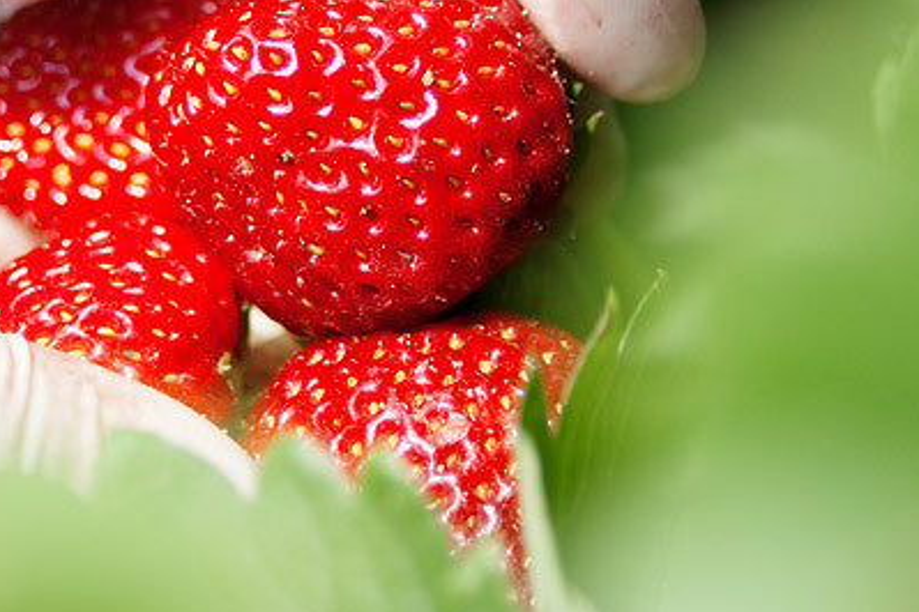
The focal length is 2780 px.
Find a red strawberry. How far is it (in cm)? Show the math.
Location: (365, 139)
Edge pixels: (162, 180), (567, 102)
Size in pixels = √((567 − 162)² + (180 − 102)²) = 412 px
True size ≈ 3.2 cm
Depth = focal length × true size / size in pixels = 2780 × 3.2 / 412 = 21.6 cm
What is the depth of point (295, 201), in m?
0.22
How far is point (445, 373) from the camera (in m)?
0.21
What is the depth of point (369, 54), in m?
0.21
